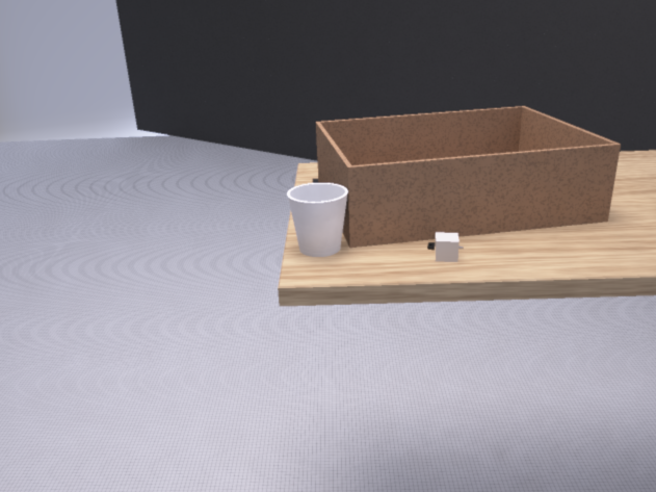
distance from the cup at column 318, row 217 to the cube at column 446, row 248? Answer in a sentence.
I get 7 in.
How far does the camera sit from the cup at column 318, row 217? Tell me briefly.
32 in.
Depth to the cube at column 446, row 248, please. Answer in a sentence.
The camera is 31 in from the cube at column 446, row 248.
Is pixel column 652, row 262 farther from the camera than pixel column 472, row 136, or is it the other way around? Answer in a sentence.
Pixel column 472, row 136 lies farther out.
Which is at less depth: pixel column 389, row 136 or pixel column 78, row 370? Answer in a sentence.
That's pixel column 389, row 136.
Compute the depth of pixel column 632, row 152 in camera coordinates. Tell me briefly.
Approximately 49 in.
